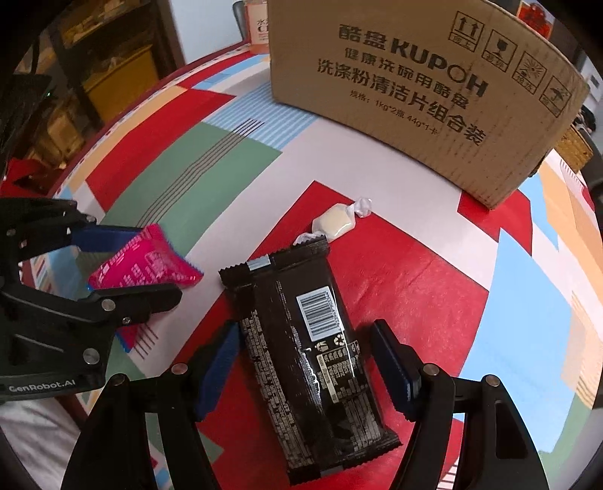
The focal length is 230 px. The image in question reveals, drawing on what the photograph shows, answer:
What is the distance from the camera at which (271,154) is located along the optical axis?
16.6 cm

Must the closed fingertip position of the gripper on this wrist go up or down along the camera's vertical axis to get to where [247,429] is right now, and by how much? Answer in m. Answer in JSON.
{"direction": "down", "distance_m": 0.055}

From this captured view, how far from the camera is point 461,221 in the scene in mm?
146

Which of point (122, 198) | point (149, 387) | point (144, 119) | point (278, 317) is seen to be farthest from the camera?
point (144, 119)

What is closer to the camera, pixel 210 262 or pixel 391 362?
pixel 391 362

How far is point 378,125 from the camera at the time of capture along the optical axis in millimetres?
155

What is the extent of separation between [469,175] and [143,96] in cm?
44.1

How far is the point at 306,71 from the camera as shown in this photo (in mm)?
141

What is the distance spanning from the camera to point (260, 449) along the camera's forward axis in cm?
9.3

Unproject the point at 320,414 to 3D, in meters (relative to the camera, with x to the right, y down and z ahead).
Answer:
(0.007, 0.071, 0.089)

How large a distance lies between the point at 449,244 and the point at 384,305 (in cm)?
6.7

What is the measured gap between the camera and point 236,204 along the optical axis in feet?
0.49

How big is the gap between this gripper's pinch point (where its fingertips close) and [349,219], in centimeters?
6.5

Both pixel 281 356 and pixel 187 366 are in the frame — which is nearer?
pixel 187 366

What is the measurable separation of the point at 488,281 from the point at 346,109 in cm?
17.1

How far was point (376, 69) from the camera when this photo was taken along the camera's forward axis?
0.11m

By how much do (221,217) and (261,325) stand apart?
0.259 ft

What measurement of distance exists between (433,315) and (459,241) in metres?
0.06

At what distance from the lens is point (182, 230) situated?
0.464ft

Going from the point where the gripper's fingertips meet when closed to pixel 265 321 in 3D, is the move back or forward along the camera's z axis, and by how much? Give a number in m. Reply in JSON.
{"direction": "back", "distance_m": 0.023}

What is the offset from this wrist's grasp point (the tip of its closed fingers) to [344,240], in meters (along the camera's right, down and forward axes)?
(0.023, -0.048, 0.009)

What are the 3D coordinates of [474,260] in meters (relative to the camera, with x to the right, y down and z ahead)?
(0.121, 0.001, 0.134)

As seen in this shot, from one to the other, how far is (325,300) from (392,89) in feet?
0.48

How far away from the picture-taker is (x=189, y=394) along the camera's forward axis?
63 millimetres

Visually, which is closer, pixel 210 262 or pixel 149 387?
pixel 149 387

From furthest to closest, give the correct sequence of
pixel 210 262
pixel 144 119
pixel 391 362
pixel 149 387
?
1. pixel 144 119
2. pixel 210 262
3. pixel 391 362
4. pixel 149 387

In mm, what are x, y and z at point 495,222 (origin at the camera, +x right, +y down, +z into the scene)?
(161, -32, 146)
